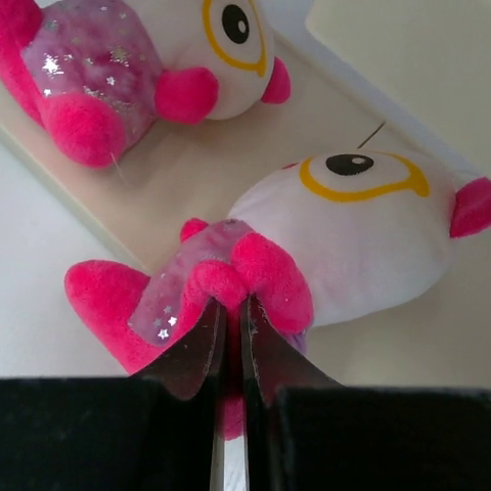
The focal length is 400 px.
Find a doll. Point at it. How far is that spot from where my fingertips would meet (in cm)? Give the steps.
Where the fingertips would meet: pixel (236, 303), depth ≈ 14.9 cm
Doll: pixel (95, 69), depth ≈ 22.1 cm
Ahead = object depth − fingertip depth = 22.1 − 14.9 = 7.2 cm
Right of the fingertips ≈ -8.0 cm
Down from the fingertips ≈ -12.0 cm
Distance = √(ahead² + right² + down²) = √(7.2² + (-8.0)² + (-12.0)²) = 16.1 cm
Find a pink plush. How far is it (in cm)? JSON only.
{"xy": [341, 237], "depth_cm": 17.4}
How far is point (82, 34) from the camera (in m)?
0.221
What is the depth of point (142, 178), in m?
0.265
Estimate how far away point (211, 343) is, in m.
0.098
